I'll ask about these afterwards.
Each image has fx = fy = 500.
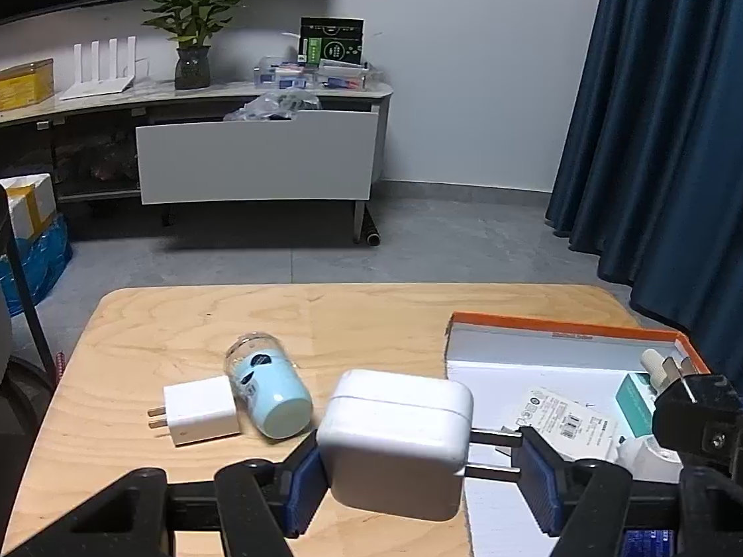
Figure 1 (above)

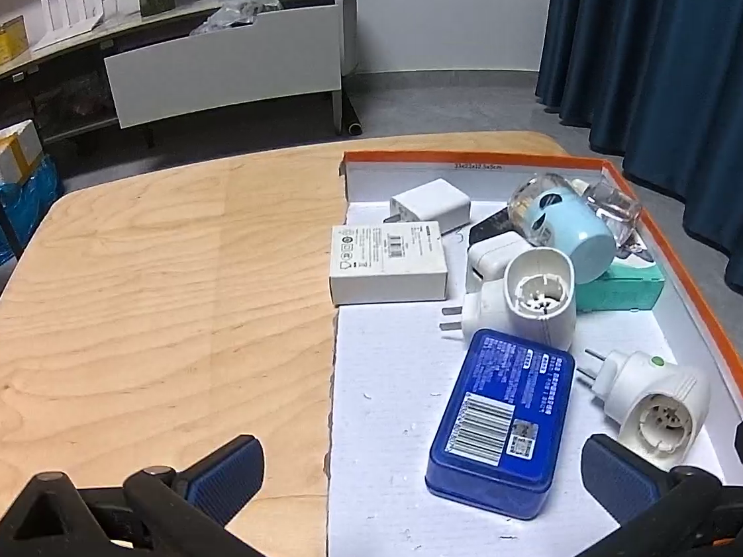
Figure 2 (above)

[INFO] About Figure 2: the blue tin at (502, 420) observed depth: 22.6 centimeters.
